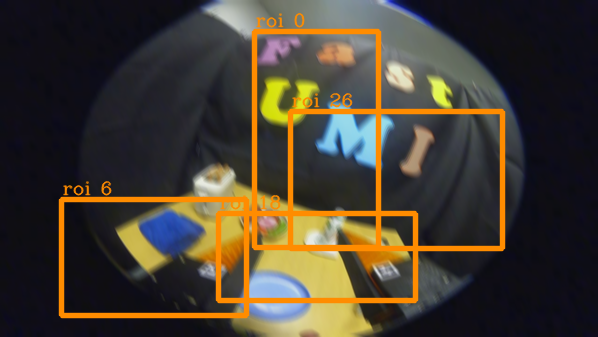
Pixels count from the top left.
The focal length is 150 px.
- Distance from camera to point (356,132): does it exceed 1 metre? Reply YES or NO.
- NO
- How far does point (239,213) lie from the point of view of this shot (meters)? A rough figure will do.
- The z-distance from the camera to point (239,213) is 0.63 metres.
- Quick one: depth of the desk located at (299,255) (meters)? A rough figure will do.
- From the viewpoint of this photo, the desk located at (299,255) is 0.48 metres away.
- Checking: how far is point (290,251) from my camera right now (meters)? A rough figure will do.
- Point (290,251) lies at roughly 0.49 metres from the camera.
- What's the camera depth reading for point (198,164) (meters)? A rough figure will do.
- From the lens, point (198,164) is about 0.89 metres away.
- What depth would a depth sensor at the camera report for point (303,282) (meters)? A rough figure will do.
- Looking through the camera, point (303,282) is about 0.35 metres away.
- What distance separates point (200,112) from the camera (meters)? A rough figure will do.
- Point (200,112) sits 0.76 metres from the camera.
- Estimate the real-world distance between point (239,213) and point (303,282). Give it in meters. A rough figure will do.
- The 3D distance between point (239,213) and point (303,282) comes to 0.44 metres.
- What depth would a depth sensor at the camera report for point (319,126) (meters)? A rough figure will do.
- From the look of it, point (319,126) is 0.70 metres from the camera.
